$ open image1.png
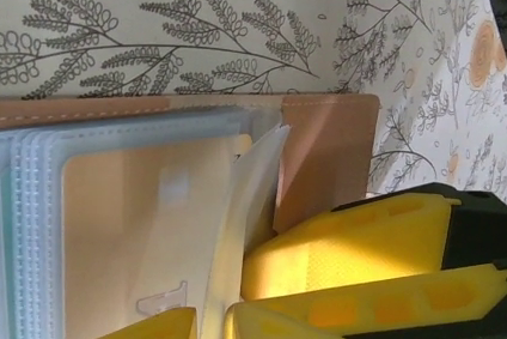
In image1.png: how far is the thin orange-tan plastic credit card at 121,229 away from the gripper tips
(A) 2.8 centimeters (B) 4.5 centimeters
A
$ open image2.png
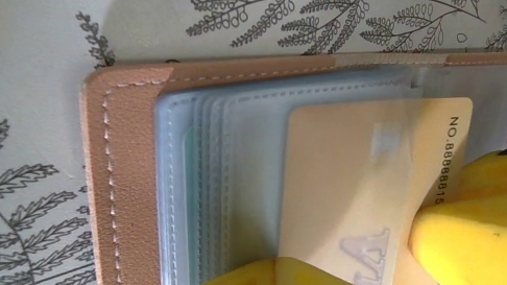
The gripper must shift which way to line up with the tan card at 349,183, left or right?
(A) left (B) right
B
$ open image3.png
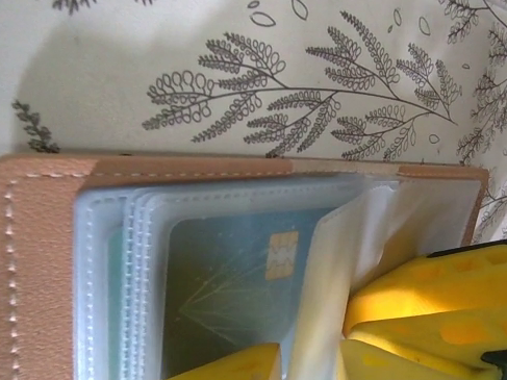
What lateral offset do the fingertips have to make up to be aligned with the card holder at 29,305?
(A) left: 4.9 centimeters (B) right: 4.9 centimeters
A
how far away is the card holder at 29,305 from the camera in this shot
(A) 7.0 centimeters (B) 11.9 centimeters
A
